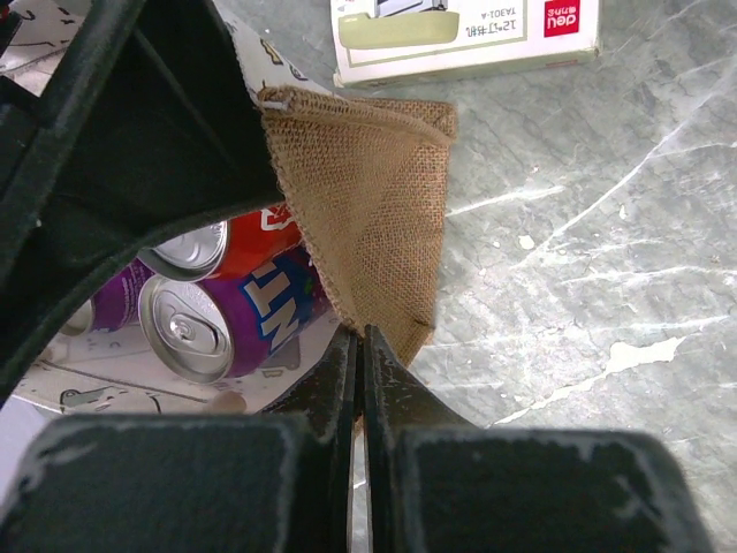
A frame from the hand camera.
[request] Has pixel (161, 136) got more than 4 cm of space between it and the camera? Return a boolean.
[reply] true
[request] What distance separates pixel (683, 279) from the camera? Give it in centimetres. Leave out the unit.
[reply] 21.4
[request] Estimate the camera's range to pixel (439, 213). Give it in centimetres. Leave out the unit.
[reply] 24.4
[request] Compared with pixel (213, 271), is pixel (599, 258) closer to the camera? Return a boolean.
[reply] false
